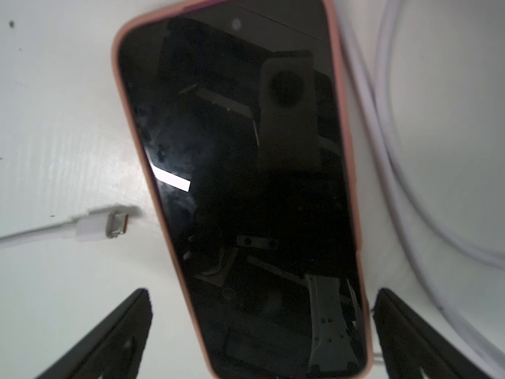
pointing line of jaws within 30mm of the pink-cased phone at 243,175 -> No
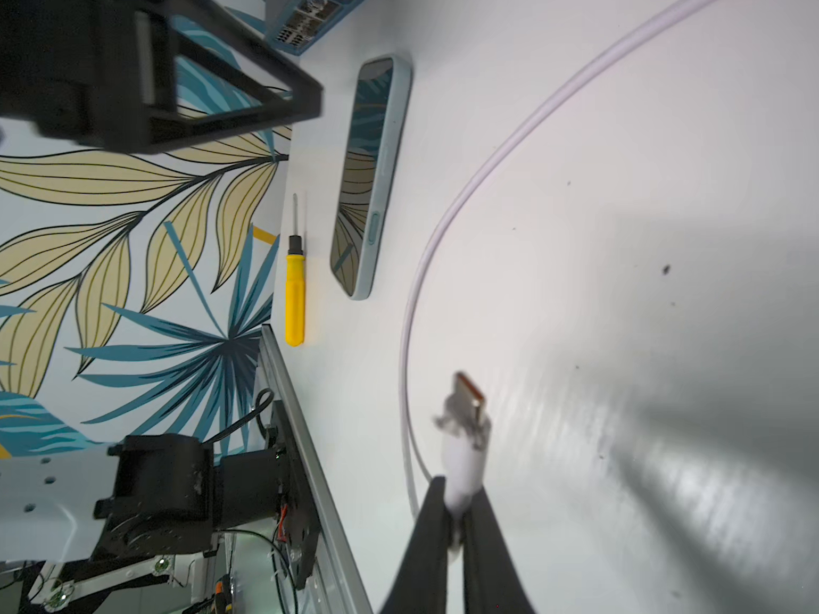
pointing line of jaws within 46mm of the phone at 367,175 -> No
